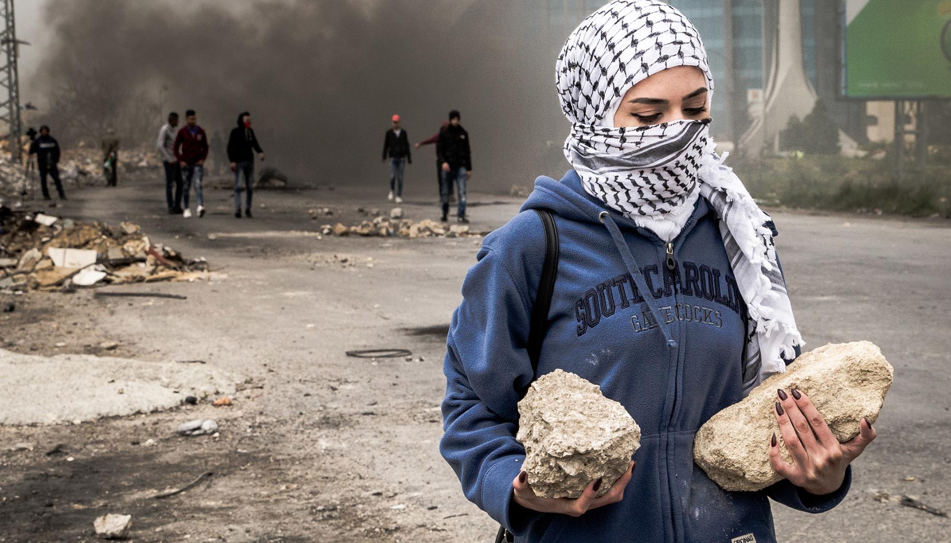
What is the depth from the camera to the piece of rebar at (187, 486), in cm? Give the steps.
Edges: (156, 498), (212, 472)
True size across the line of sight ≈ 26.4 cm
Apparent size = √((212 - 156)² + (498 - 472)²) = 62 px
Focal length ≈ 980 px
Depth = focal length · true size / apparent size = 980 · 26.4 / 62 = 417.3 cm
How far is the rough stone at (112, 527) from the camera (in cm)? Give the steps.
Edges: (93, 523), (130, 524)
True size across the line of sight ≈ 13.9 cm
Apparent size = √((130 - 93)² + (524 - 523)²) = 37 px
Depth = focal length · true size / apparent size = 980 · 13.9 / 37 = 368.2 cm
